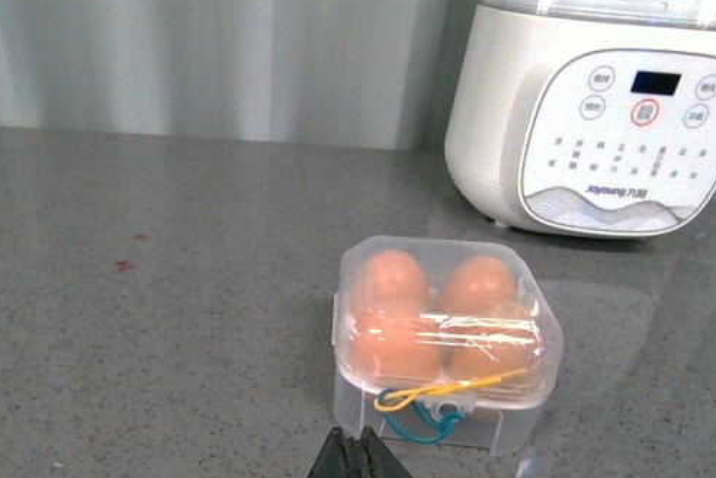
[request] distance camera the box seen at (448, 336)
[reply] 24.4 cm
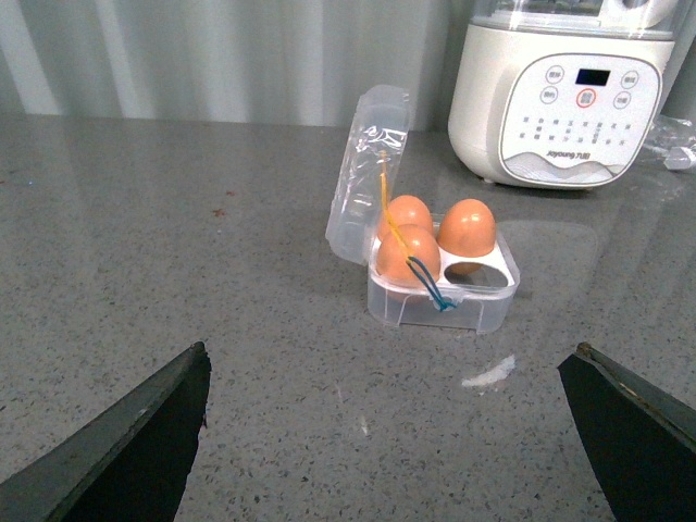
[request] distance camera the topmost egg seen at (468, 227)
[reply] 29.8 cm
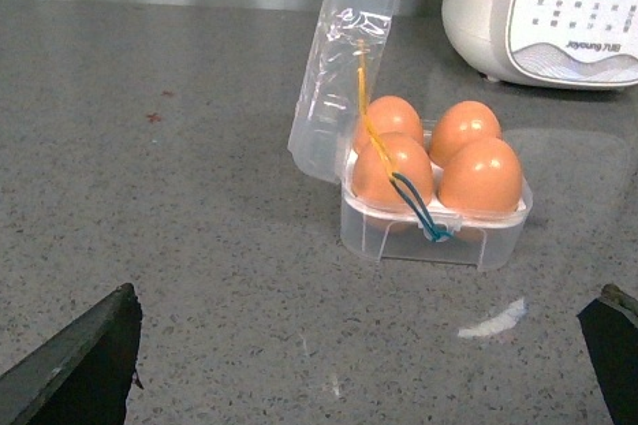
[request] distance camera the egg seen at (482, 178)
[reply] 26.4 cm
